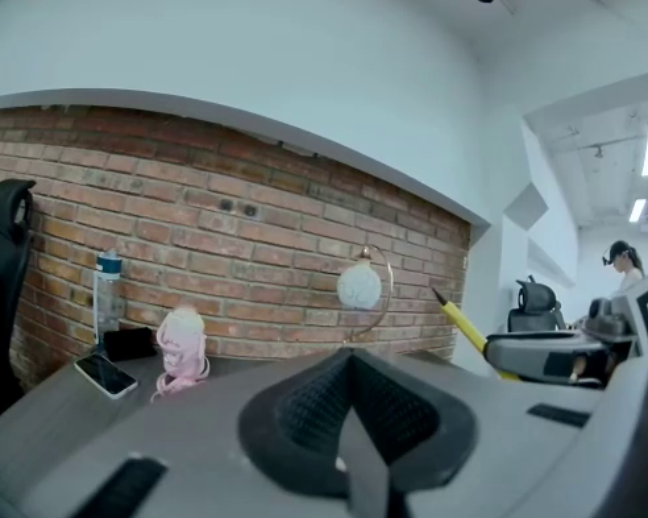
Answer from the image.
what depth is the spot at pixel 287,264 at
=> 60.8 cm
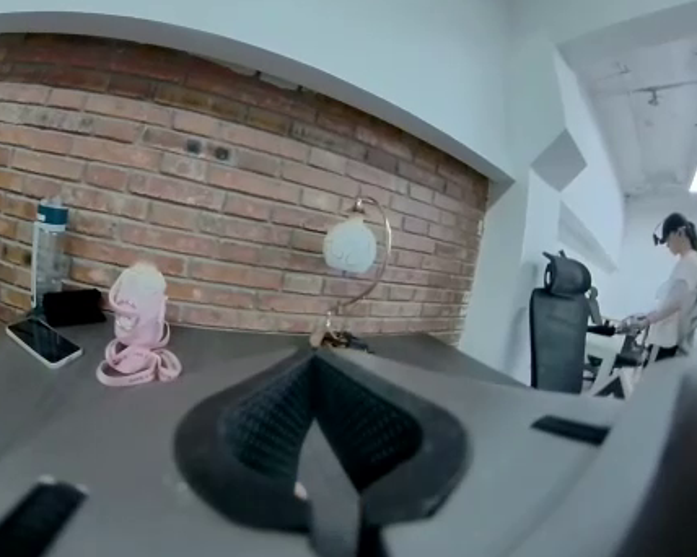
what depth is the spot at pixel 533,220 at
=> 89.0 cm
